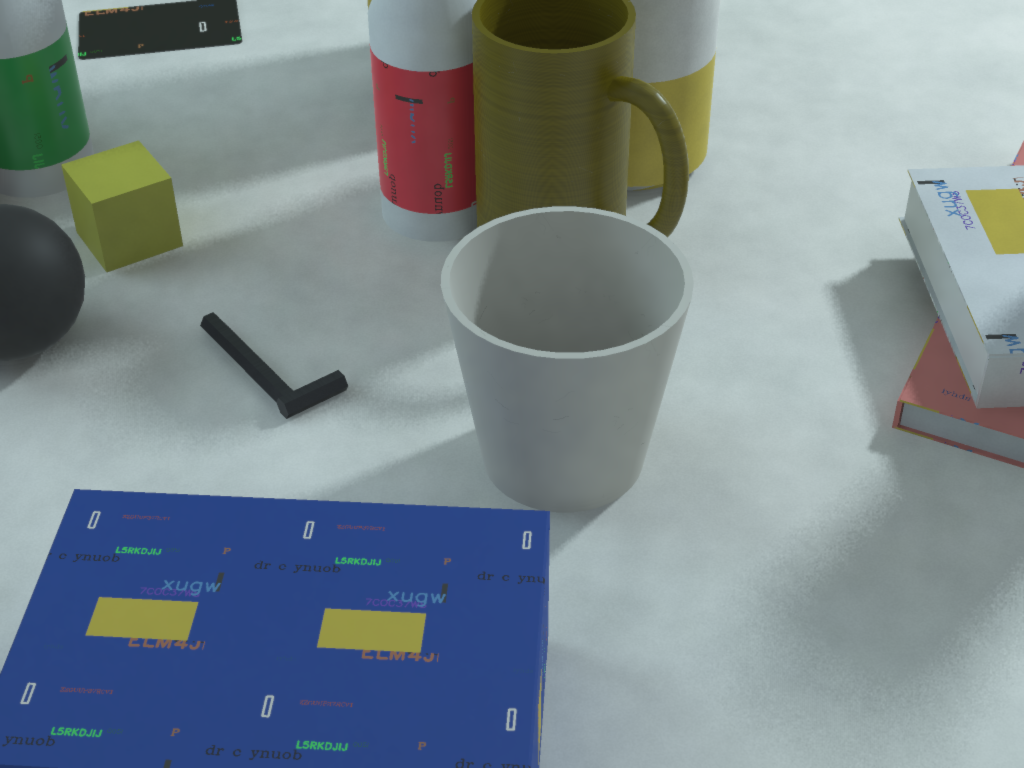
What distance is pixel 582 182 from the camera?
637mm

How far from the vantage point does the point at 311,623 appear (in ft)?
1.476

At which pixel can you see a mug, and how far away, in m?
[564,109], 0.612 m

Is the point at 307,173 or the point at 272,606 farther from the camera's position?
the point at 307,173

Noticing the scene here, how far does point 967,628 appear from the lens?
1.731 feet

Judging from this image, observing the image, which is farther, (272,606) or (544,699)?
(544,699)

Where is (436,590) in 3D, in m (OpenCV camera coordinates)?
(-0.022, 0.060, 0.459)

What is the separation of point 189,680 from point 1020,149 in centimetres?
47.8

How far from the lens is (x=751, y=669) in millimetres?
515

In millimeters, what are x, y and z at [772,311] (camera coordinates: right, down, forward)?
(109, -30, 659)

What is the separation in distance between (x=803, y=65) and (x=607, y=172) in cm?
22.2

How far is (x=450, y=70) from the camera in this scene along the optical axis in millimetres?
644

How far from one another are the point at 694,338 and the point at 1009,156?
0.212 meters

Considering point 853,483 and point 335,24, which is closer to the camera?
point 853,483

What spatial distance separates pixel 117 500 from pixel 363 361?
167 mm

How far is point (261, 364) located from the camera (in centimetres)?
62.2

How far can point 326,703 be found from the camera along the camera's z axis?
0.428 m

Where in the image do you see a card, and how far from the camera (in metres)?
(158, 28), 0.848 metres

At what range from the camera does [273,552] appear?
18.55 inches
